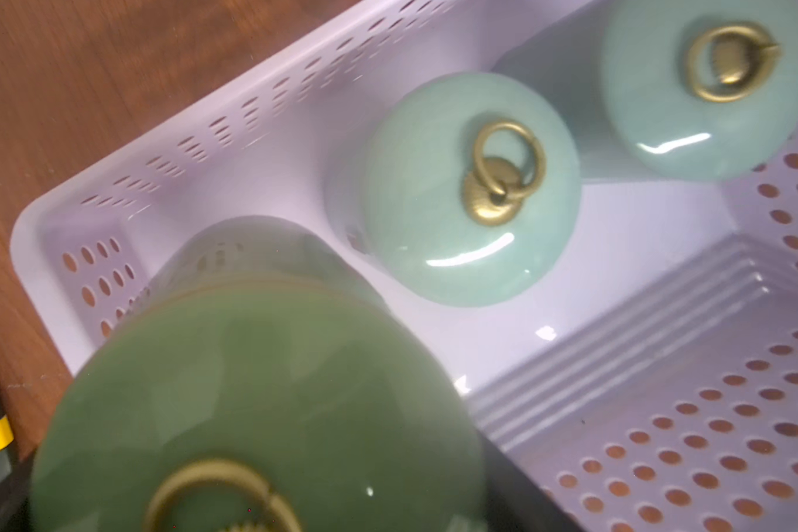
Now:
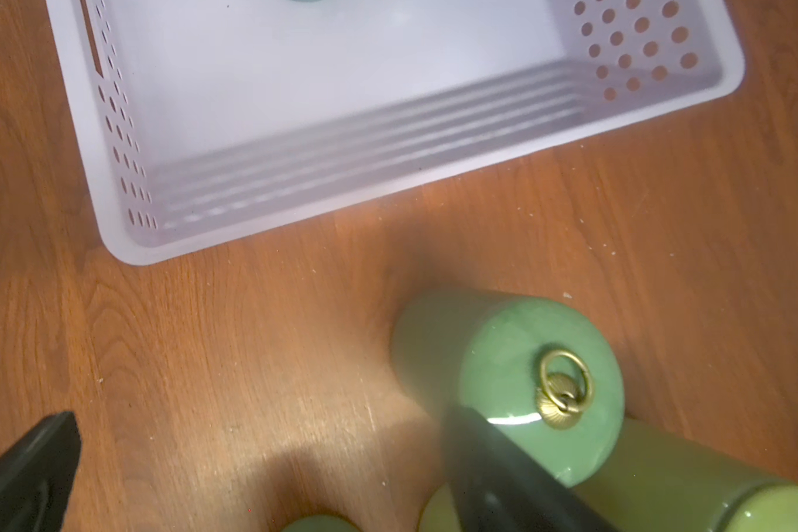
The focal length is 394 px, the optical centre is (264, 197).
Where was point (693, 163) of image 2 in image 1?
out of view
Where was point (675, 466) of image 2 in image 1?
out of view
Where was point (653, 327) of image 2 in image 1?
out of view
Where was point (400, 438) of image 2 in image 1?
out of view
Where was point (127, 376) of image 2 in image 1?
out of view
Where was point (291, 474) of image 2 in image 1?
out of view
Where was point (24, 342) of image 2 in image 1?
out of view
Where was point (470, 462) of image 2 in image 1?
on the gripper
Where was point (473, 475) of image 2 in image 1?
on the gripper
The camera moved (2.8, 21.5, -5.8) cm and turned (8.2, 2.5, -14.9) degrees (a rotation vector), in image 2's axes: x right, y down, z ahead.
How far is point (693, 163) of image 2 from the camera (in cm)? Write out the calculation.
Same point in image 1: out of view, so can't triangulate
Estimated depth ≈ 28.8 cm
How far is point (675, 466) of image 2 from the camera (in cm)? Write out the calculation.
Same point in image 1: out of view, so can't triangulate
Estimated depth ≈ 21.0 cm
